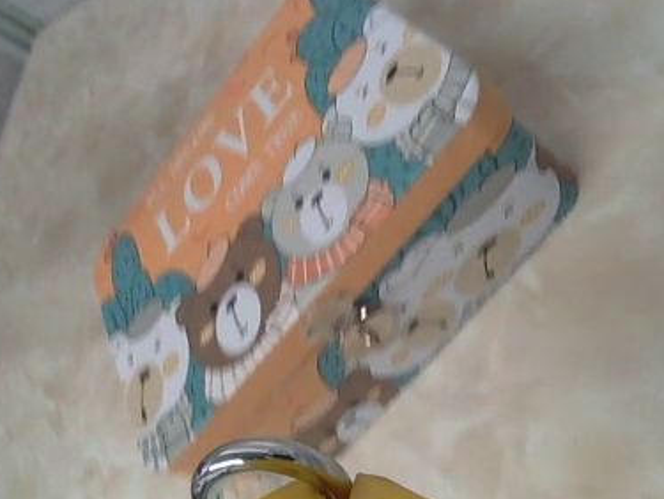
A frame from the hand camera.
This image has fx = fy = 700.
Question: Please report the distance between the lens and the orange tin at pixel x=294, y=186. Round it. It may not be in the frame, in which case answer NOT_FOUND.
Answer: From the viewpoint of this photo, the orange tin at pixel x=294, y=186 is 24 centimeters away.

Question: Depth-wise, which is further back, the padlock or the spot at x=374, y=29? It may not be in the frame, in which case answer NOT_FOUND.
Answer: Checking the padlock against the spot at x=374, y=29, the farther from the camera turns out to be the spot at x=374, y=29.

